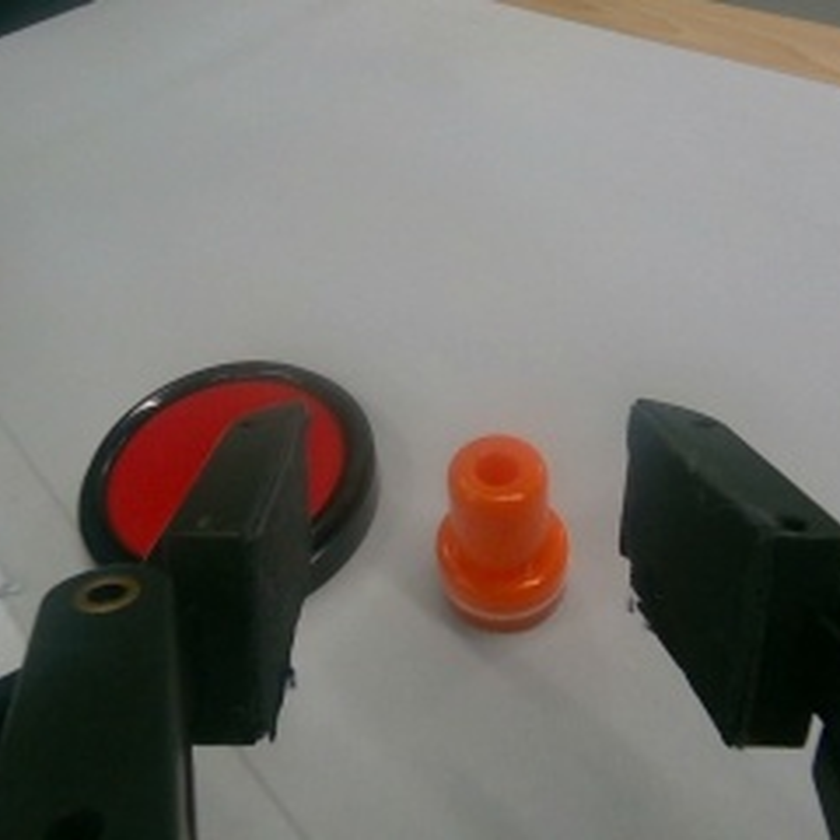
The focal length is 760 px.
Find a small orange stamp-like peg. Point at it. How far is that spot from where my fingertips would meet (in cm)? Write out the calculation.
Where the fingertips would meet: at (461, 463), depth ~ 11.2 cm
Small orange stamp-like peg: at (502, 533), depth ~ 13.7 cm
Ahead = object depth - fingertip depth = 13.7 - 11.2 = 2.5 cm
Right of the fingertips ~ 0.9 cm
Down from the fingertips ~ 1.4 cm
Distance = sqrt(ahead**2 + right**2 + down**2) = sqrt(2.5**2 + 0.9**2 + 1.4**2) = 3.0 cm
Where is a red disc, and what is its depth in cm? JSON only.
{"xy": [162, 456], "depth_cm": 18.0}
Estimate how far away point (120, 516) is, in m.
0.169
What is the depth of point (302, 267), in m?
0.245
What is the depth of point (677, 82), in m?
0.301
